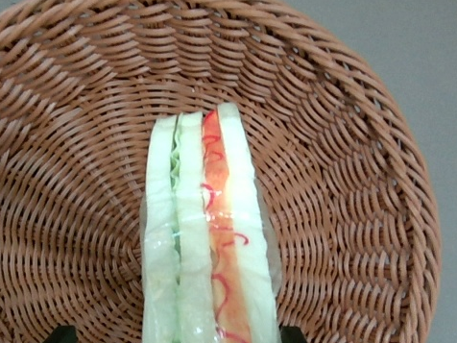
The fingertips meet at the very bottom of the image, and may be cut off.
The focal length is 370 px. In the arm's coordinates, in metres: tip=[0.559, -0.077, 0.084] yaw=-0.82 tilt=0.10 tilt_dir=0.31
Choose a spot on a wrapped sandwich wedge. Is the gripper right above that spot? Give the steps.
Wrapped sandwich wedge: at (204, 280)
Going straight down, the gripper lands at: (181, 335)
Gap right in the picture ~ 0.010 m
Gap up in the picture ~ 0.031 m
Picture right, in the arm's axes = (cos(yaw), sin(yaw)) = (cos(-0.82), sin(-0.82)) = (0.682, -0.731)
Picture up, in the arm's axes = (-sin(yaw), cos(yaw)) = (0.731, 0.682)
Move = gap right * picture right + gap up * picture up = 0.010 * (0.682, -0.731) + 0.031 * (0.731, 0.682) = (0.029, 0.014) m
Goal = tip + move = (0.559, -0.077) + (0.029, 0.014) = (0.588, -0.063) m
Distance to move = sqrt(0.029**2 + 0.014**2) = 0.032 m
Lined up (within 0.02 m)? 0.032 >= 0.02, so no
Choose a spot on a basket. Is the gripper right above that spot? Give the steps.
Basket: at (14, 173)
Going straight down, the gripper lands at: (181, 335)
Gap right in the picture ~ -0.101 m
Gap up in the picture ~ 0.075 m
Picture right, in the arm's axes = (cos(yaw), sin(yaw)) = (cos(-0.82), sin(-0.82)) = (0.682, -0.731)
Picture up, in the arm's axes = (-sin(yaw), cos(yaw)) = (0.731, 0.682)
Move = gap right * picture right + gap up * picture up = -0.101 * (0.682, -0.731) + 0.075 * (0.731, 0.682) = (-0.014, 0.125) m
Goal = tip + move = (0.559, -0.077) + (-0.014, 0.125) = (0.545, 0.048) m
Distance to move = sqrt((-0.014)**2 + 0.125**2) = 0.126 m
Lined up (within 0.02 m)? 0.126 >= 0.02, so no
